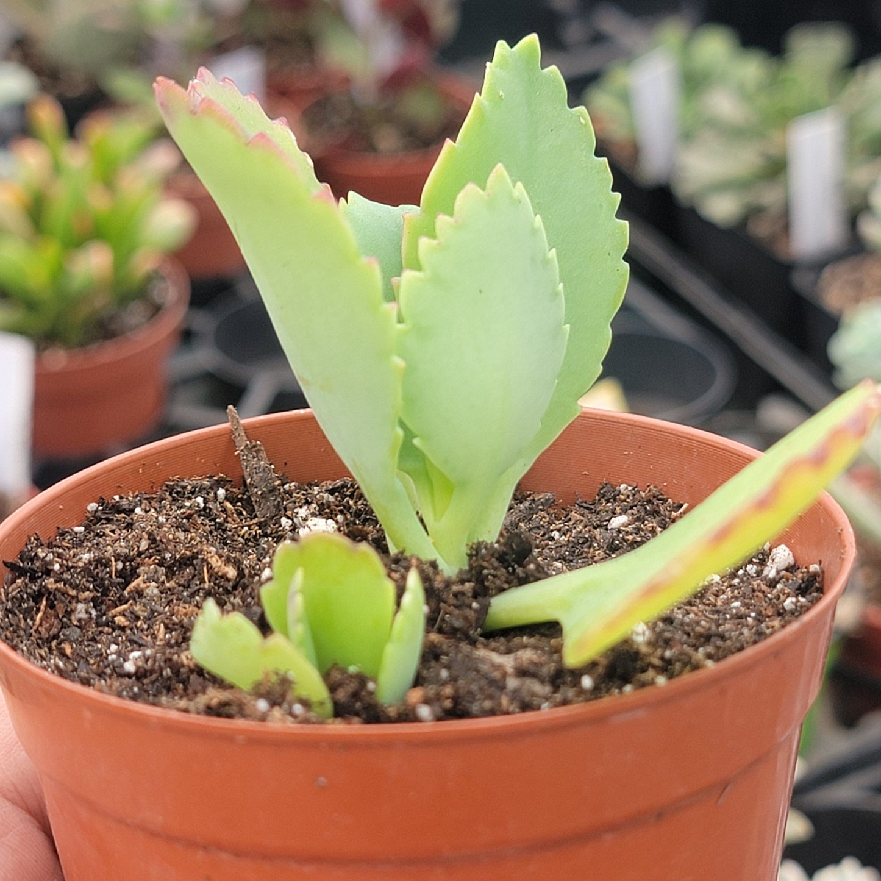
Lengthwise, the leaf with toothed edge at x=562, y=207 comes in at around 0.059 meters.
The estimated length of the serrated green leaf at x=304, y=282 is 0.061 meters.
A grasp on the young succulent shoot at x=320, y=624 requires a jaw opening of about 0.027 meters.
